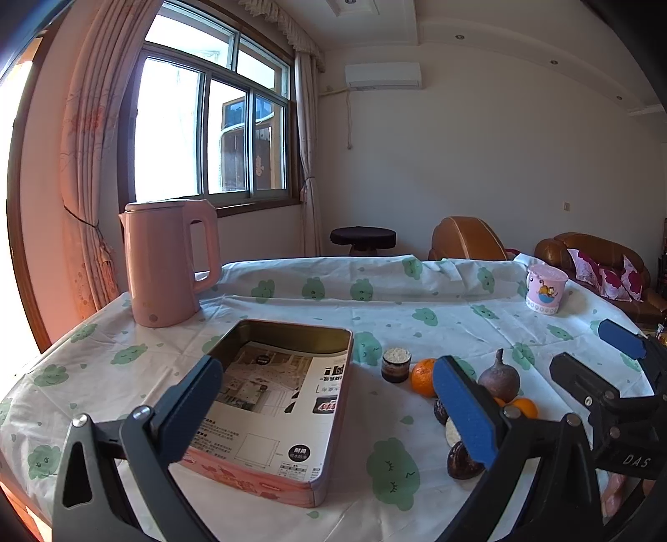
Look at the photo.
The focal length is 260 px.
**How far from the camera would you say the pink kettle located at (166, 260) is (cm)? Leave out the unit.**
36.9

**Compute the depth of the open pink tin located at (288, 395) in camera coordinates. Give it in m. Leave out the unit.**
0.255

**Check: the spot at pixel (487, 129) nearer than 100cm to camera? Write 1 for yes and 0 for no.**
0

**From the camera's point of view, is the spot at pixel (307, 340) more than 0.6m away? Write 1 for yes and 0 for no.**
0

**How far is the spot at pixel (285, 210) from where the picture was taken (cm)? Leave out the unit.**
220.7

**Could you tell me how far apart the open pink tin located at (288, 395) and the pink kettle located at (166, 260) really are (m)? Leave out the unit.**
0.302

